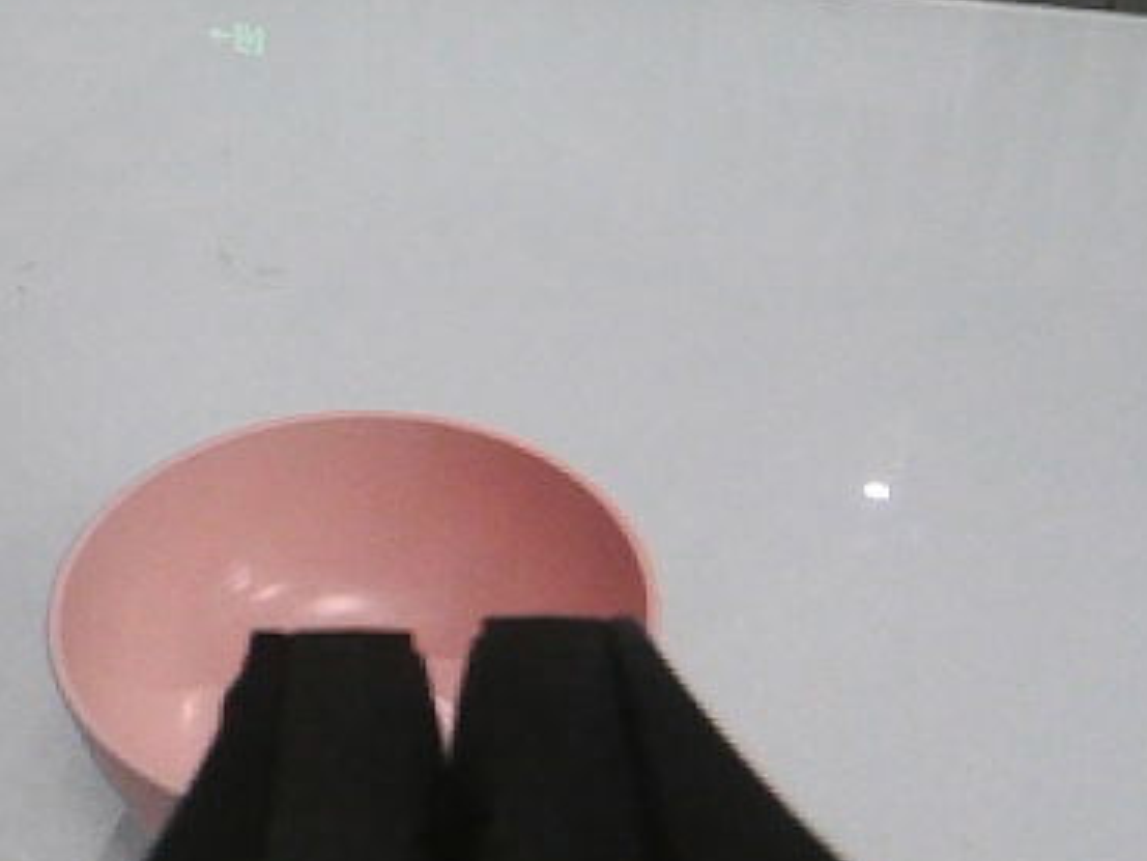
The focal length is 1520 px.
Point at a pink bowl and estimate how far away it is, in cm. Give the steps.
Pixel: (334, 517)
Edge pixels: (57, 679), (593, 487)
Size in pixels = √((593 - 57)² + (679 - 487)²) = 569 px
Real size ≈ 14.2 cm
Depth = focal length × real size / size in pixels = 1520 × 14.2 / 569 = 37.9 cm
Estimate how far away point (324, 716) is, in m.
0.096
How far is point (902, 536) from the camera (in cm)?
44.7
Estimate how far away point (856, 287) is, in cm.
57.1
